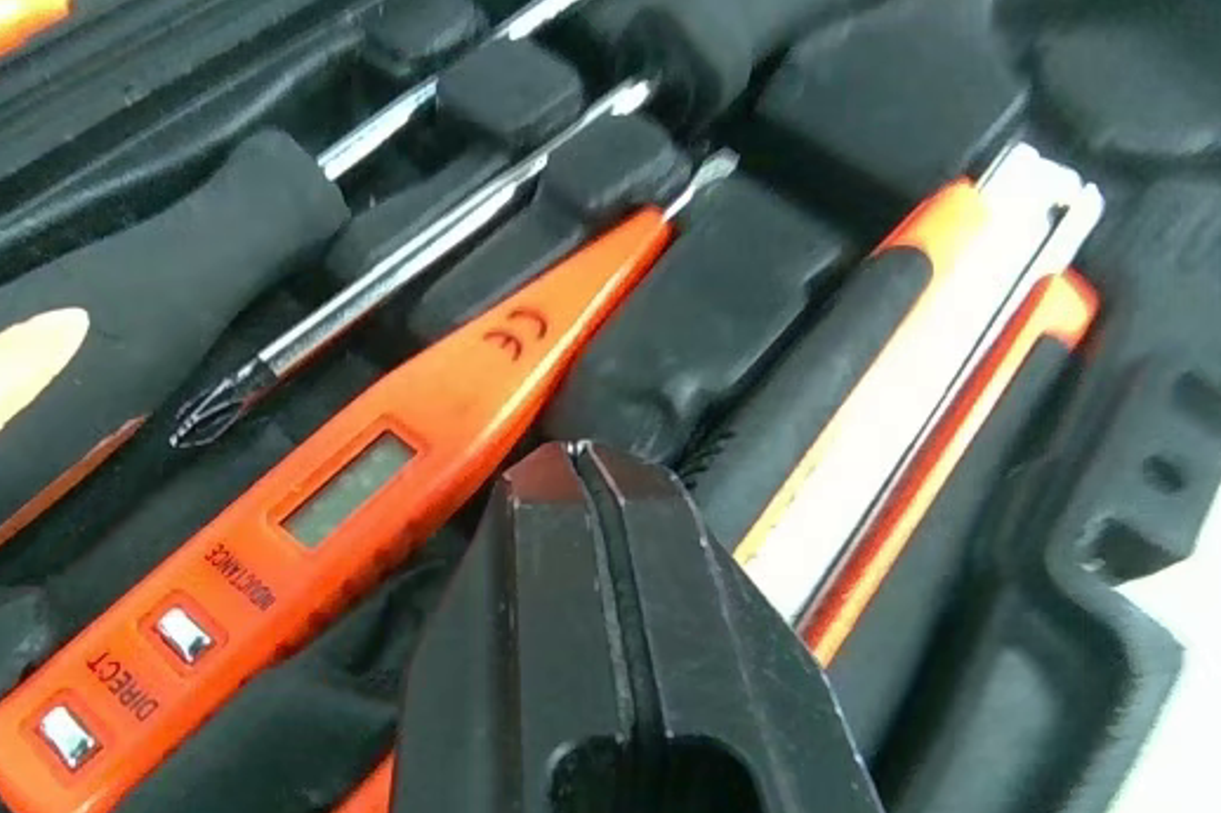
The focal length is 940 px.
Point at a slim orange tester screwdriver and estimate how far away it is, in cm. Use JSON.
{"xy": [335, 540], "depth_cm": 10.0}
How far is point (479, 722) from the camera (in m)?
0.059
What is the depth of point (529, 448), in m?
0.114
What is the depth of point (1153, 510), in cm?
10.3
